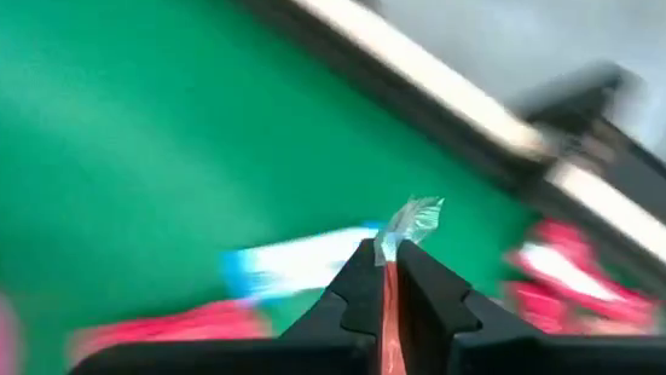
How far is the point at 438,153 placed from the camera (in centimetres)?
24.0

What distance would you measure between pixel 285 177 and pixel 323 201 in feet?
0.089

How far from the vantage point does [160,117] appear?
0.798ft

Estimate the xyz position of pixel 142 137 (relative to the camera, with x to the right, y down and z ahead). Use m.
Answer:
(-0.115, -0.030, 0.243)

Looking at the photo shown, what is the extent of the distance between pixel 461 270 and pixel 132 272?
20.1 cm

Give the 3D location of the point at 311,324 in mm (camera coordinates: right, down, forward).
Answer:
(-3, 22, 62)

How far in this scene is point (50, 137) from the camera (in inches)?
9.61

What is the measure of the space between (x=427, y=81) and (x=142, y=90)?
0.563 ft

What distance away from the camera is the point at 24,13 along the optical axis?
0.245 metres

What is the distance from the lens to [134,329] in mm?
229

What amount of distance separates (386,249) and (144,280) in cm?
19.7

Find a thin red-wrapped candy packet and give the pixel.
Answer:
(388,322)

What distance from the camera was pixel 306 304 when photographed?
0.791 feet

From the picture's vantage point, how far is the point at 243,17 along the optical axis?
24.3cm

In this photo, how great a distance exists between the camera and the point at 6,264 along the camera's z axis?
24.4 centimetres
